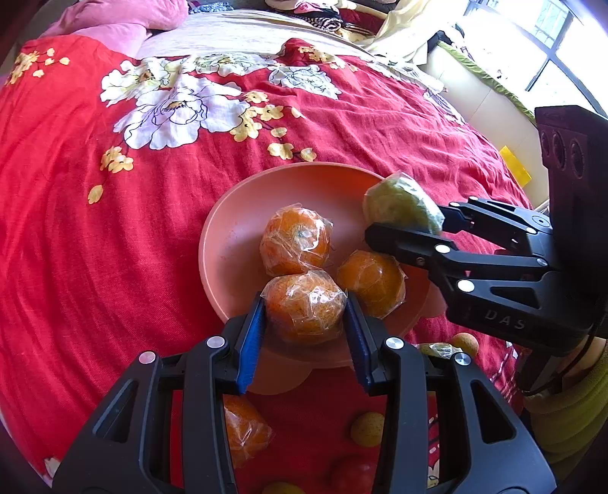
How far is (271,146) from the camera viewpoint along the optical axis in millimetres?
189

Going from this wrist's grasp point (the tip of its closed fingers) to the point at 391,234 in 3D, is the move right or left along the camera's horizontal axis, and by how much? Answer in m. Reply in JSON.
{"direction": "right", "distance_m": 0.050}

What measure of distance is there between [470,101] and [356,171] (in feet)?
5.801

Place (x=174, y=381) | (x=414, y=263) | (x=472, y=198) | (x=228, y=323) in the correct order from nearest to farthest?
(x=174, y=381)
(x=228, y=323)
(x=414, y=263)
(x=472, y=198)

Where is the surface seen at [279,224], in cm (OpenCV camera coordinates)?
(-1.3, -1.1, 13.2)

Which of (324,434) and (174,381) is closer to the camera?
(174,381)

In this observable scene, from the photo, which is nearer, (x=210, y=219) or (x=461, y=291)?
(x=461, y=291)

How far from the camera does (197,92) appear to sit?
212 millimetres

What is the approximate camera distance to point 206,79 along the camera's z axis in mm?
233

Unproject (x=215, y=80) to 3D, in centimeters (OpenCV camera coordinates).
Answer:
(-11.9, -21.9, 24.5)

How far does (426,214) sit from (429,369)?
88 mm

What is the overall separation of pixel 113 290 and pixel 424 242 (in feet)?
0.592

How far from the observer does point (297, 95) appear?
23.1 cm

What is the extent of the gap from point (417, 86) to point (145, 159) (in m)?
0.558

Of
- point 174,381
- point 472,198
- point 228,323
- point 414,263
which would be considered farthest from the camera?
point 472,198

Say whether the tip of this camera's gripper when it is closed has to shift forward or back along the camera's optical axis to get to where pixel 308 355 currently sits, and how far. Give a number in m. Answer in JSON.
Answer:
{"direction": "back", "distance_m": 0.020}

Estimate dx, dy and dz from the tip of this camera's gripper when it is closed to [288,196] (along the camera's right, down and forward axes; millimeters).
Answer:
(-10, -67, 30)

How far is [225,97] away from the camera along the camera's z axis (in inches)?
8.52

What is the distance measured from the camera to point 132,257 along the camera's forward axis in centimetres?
11.5

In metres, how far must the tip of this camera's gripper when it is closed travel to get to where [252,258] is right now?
0.040

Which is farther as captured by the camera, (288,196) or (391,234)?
(288,196)

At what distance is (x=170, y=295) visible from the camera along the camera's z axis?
11.6cm

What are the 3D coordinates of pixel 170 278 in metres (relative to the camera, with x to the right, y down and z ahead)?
(-0.078, 0.021, 0.120)

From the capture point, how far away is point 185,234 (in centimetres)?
13.6

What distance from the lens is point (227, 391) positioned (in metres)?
0.063

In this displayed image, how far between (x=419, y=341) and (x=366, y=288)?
7.0 centimetres

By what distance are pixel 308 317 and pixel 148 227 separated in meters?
0.116
